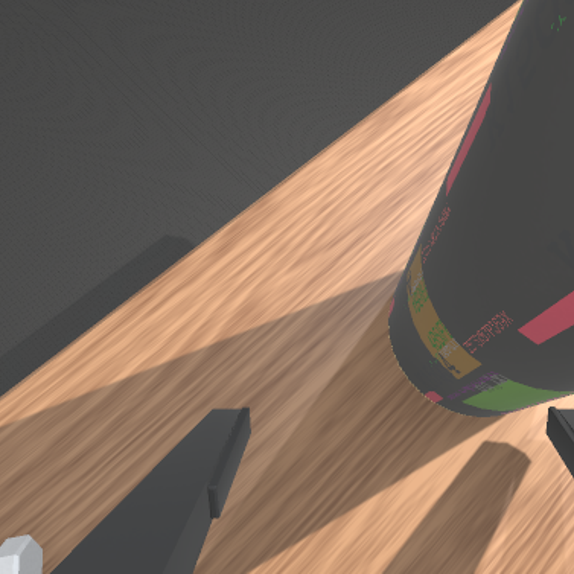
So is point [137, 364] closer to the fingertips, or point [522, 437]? Between point [137, 364] and point [522, 437], my fingertips are closest to point [522, 437].
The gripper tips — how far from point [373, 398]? The gap between the jaw tips and point [373, 398] is about 1.1 cm.
